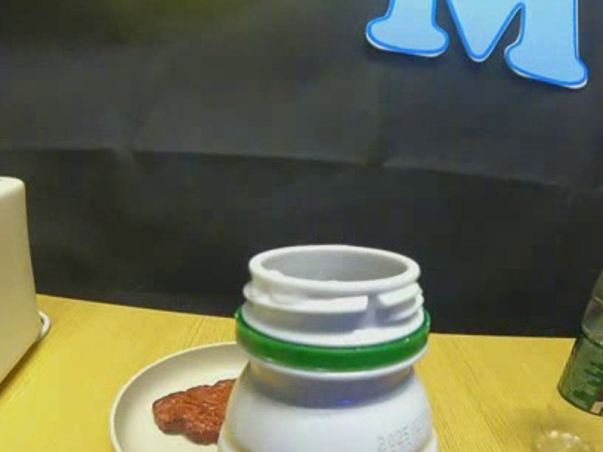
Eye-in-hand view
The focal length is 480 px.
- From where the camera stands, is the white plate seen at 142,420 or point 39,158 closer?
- the white plate seen at 142,420
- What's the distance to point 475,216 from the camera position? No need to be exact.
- 60 cm
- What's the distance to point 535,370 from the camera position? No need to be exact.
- 39 cm
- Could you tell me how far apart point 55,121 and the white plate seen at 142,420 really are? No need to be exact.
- 40 cm
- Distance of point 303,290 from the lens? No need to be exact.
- 9 cm
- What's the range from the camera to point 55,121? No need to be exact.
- 50 cm
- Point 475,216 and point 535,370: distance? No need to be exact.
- 26 cm
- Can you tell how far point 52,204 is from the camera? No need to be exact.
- 52 cm
